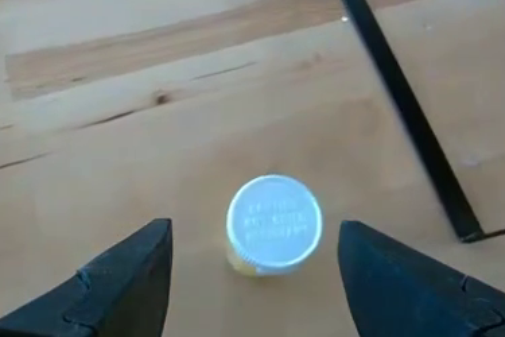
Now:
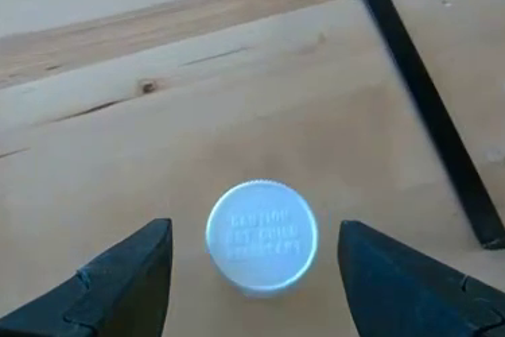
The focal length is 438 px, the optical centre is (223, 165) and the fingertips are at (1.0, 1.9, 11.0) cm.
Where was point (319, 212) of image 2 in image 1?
[322, 204]
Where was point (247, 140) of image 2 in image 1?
[250, 146]
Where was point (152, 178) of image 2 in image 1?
[165, 180]
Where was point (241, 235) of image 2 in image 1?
[257, 221]
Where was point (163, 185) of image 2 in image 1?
[174, 186]
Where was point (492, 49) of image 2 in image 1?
[467, 67]
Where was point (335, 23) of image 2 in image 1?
[329, 43]
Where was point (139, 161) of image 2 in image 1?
[153, 164]
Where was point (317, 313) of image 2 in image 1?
[317, 299]
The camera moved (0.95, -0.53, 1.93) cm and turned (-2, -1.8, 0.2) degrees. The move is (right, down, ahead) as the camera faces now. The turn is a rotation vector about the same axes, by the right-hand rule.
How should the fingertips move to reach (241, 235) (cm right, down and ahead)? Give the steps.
Match in image 1: (257, 221)
Lens distortion: small
Corrected for the turn = (257, 221) rotated by (2, 1.8, -0.2) degrees = (271, 206)
Parallax in x = 271 - 241 = 30 px
Pixels from centre = 271 - 223 = 48 px
Depth = (focal length * move right - pixels from centre * move ahead) / parallax = (438 * 0.95 - 48 * 1.93) / 30 = (416.1 - 92.64) / 30 = 323.46 / 30 = 10.8 cm
Right of the camera = (x - centre x) * depth / focal length = (241 - 223) * 10.8 / 438 = 0.4 cm
Down from the camera = (y - centre y) * depth / focal length = (235 - 165) * 10.8 / 438 = 1.7 cm
From the fingertips = (right, down, depth) - fingertips = (0.4, 1.7, 10.8) - (1.0, 1.9, 11.0) = (-0.6, -0.2, -0.2) cm
Is that point where the fingertips would close? yes
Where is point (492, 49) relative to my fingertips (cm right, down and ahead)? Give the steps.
Match in image 1: (467, 67)
Lens distortion: small
Corrected for the turn = (467, 67) rotated by (2, 1.8, -0.2) degrees = (487, 48)
Parallax in x = 487 - 492 = -5 px, too small to triangulate
Estimated depth ≈ 18.9 cm
Right of the camera = (x - centre x) * depth / focal length = (492 - 223) * 18.9 / 438 = 11.6 cm
Down from the camera = (y - centre y) * depth / focal length = (49 - 165) * 18.9 / 438 = -5.0 cm
From the fingertips = (right, down, depth) - fingertips = (11.6, -5.0, 18.9) - (1.0, 1.9, 11.0) = (10.6, -6.9, 7.9) cm
Is that point where the fingertips would close? no
